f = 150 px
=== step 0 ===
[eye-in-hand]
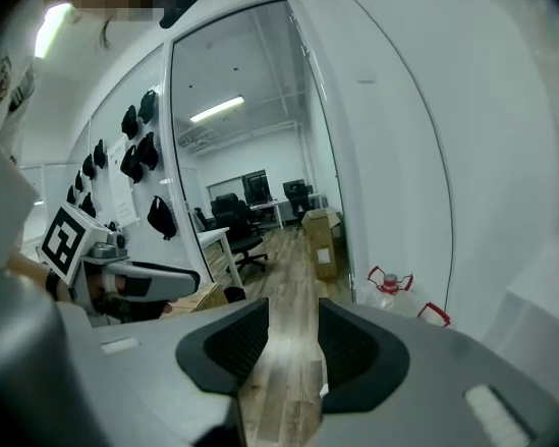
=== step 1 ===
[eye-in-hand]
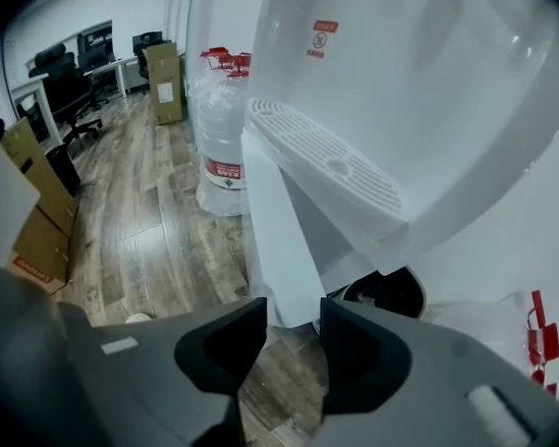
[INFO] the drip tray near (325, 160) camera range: 0.11 metres
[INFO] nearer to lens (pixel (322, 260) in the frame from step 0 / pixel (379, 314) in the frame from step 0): pixel (379, 314) in the frame from step 0
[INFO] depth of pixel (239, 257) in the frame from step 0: 2.71 metres
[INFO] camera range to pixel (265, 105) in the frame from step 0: 3.17 metres
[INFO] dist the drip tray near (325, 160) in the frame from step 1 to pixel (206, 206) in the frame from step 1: 0.60 metres
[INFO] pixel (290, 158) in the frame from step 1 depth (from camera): 0.11 metres
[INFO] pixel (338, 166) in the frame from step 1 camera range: 0.11 metres
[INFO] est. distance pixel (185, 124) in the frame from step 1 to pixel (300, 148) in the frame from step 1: 1.47 metres
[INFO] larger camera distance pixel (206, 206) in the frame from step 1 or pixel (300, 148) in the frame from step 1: pixel (206, 206) in the frame from step 1
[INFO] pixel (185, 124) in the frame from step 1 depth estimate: 1.07 metres
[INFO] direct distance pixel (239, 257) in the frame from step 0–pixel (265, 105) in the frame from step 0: 3.49 metres
